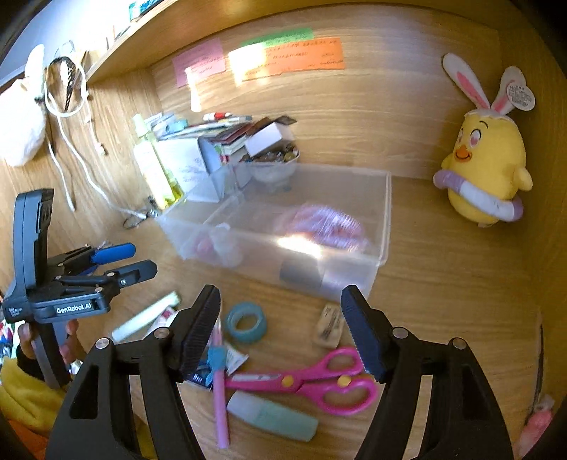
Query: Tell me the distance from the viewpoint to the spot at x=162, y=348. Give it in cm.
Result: I'd estimate 6.1 centimetres.
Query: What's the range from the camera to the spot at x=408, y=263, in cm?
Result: The camera is 22.4 centimetres from the spot at x=408, y=263.
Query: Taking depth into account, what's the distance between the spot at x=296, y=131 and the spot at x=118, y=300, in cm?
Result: About 43.5 centimetres, straight-line.
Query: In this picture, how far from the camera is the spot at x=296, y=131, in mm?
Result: I'd say 400 millimetres.
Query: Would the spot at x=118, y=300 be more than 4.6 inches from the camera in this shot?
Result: yes
